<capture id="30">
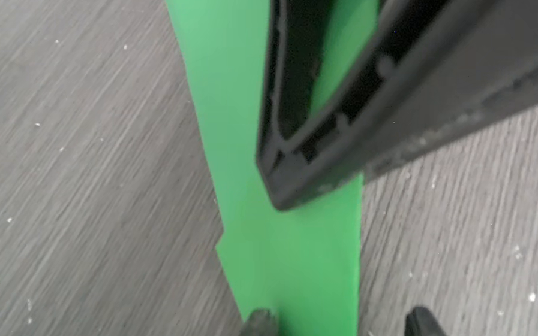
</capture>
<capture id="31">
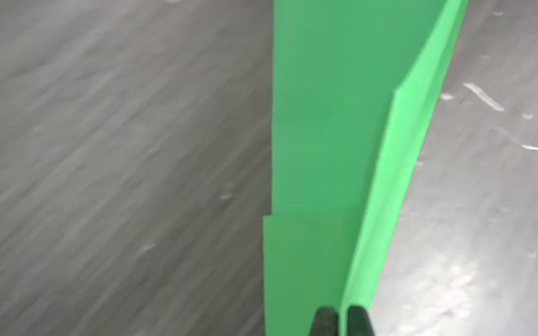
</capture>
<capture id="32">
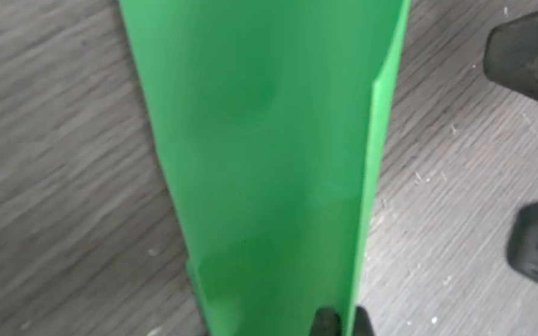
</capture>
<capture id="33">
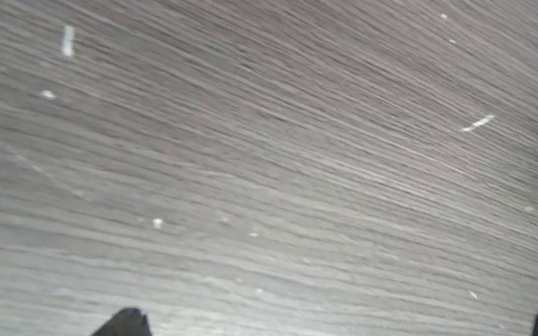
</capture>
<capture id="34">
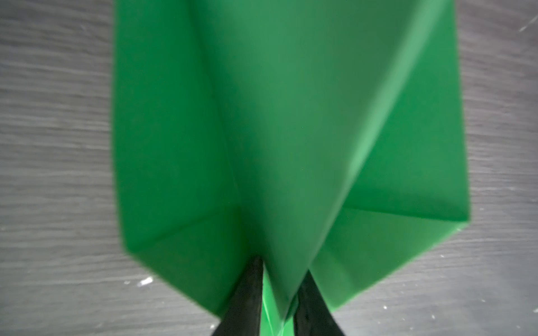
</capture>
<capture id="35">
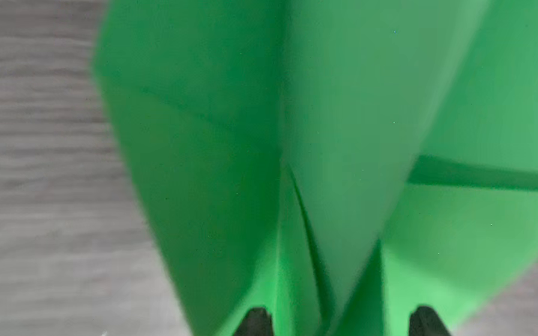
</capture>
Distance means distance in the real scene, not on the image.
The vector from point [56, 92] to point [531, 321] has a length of 15 centimeters.
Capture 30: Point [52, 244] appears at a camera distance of 19 centimeters.
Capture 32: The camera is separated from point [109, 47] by 9 centimeters.
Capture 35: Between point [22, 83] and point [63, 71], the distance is 1 centimeter.
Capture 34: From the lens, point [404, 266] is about 12 centimeters away.
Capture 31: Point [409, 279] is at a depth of 13 centimeters.
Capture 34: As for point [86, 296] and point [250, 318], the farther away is point [86, 296].
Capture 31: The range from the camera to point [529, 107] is 14 centimeters.
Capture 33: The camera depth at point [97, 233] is 16 centimeters.
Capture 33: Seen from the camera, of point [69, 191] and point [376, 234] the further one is point [376, 234].
